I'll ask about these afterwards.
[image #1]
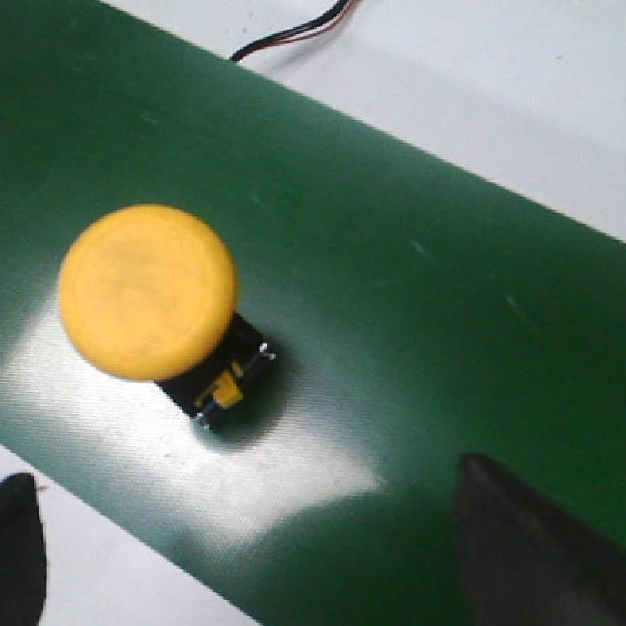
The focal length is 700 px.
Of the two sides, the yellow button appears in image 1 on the left.
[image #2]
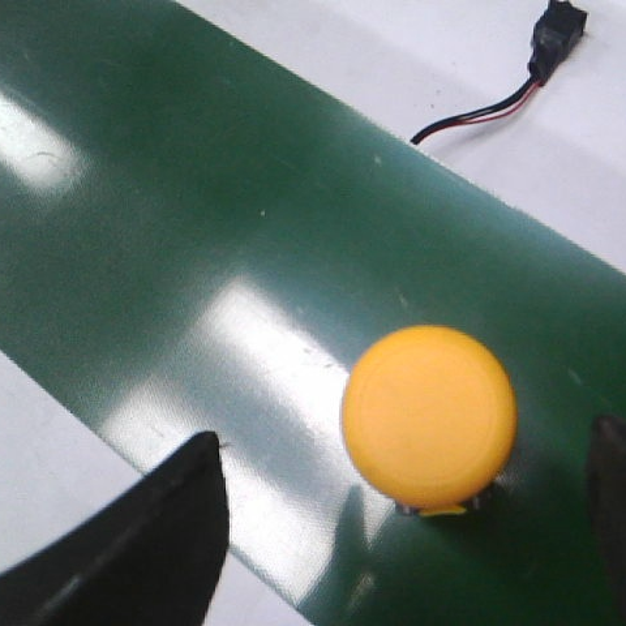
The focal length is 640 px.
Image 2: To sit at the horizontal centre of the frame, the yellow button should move left.
